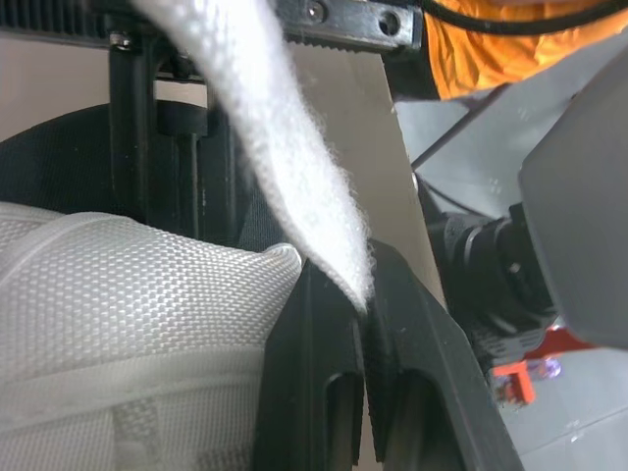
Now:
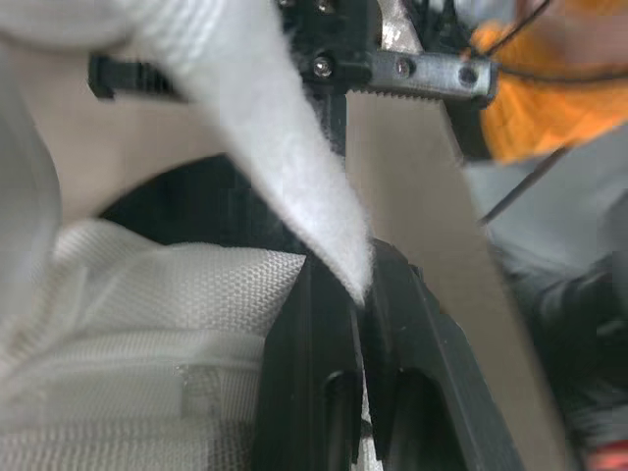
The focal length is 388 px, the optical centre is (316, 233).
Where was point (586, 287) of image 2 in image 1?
[505, 232]
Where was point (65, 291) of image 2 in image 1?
out of view
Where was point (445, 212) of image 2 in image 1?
[377, 161]
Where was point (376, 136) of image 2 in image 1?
[307, 74]
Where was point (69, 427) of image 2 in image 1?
out of view
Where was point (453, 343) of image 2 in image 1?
on the gripper
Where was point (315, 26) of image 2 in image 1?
out of view
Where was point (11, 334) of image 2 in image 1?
out of view
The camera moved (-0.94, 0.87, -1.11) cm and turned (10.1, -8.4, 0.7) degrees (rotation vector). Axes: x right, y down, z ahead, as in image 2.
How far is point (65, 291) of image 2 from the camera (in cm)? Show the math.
Same point in image 1: out of view, so can't triangulate
Depth ≈ 8.8 cm
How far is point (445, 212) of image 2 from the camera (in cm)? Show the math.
Same point in image 1: (377, 161)
Lens distortion: small
Without the rotation = (377, 161) rotated by (-10.1, 8.4, -0.7) degrees = (435, 228)
Parallax in y = 228 - 212 = 16 px
Pixels from centre = 228 - 233 = -5 px
Depth = (focal length * move down - pixels from centre * move ahead) / parallax = (388 * 0.87 - (-5) * (-1.11)) / 16 = (337.56 - 5.55) / 16 = 332.01 / 16 = 20.8 cm
